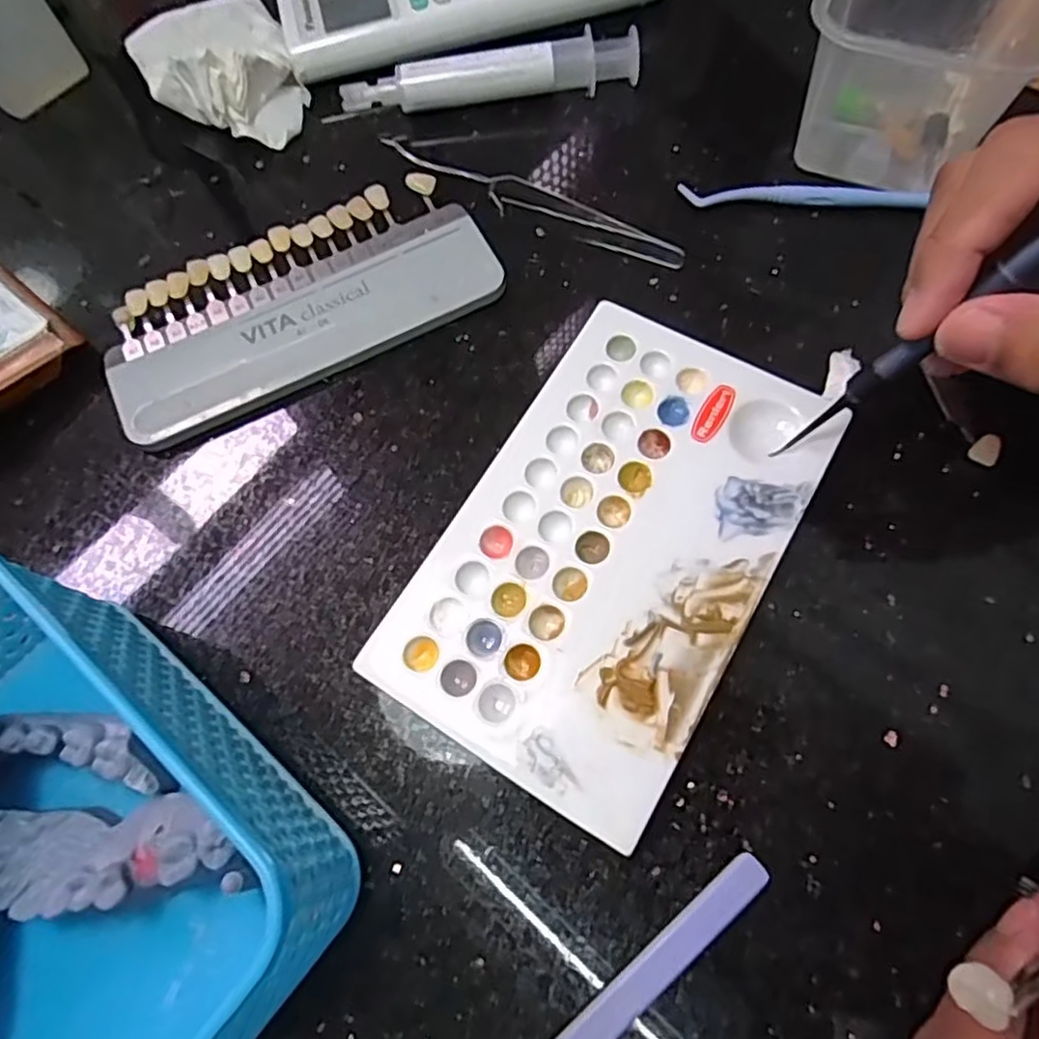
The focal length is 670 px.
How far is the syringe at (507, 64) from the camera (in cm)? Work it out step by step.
Edges: (342, 109), (640, 52)
True span across the line of sight ~ 12.9 cm
Span in the image = sqrt((640 - 342)**2 + (109 - 52)**2) = 303 px
Distance = focal length * true span / span in the image = 670 * 12.9 / 303 = 28.5 cm
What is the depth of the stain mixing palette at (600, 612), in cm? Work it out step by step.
Edges: (763, 368), (495, 772)
True span across the line of sight ~ 15.3 cm
Span in the image = sqrt((763 - 495)**2 + (772 - 368)**2) = 485 px
Distance = focal length * true span / span in the image = 670 * 15.3 / 485 = 21.1 cm
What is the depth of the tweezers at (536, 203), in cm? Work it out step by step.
Edges: (380, 143), (686, 254)
True span across the line of sight ~ 12.8 cm
Span in the image = sqrt((686 - 380)**2 + (254 - 143)**2) = 326 px
Distance = focal length * true span / span in the image = 670 * 12.8 / 326 = 26.3 cm
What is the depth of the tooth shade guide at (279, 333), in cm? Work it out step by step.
Edges: (108, 386), (475, 222)
True span across the line of sight ~ 15.3 cm
Span in the image = sqrt((475 - 108)**2 + (386 - 222)**2) = 402 px
Distance = focal length * true span / span in the image = 670 * 15.3 / 402 = 25.5 cm
